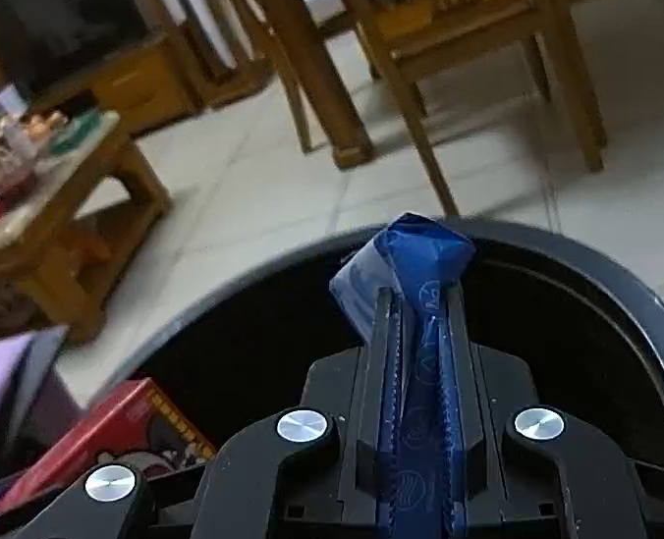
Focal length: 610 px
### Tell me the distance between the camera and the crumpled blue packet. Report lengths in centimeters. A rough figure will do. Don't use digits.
Fourteen centimetres

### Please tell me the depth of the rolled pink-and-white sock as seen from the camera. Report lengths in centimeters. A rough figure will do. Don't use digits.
Not found

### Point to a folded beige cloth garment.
Not found

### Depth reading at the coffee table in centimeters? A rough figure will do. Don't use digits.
One hundred eighty-two centimetres

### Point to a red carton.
(x=130, y=437)

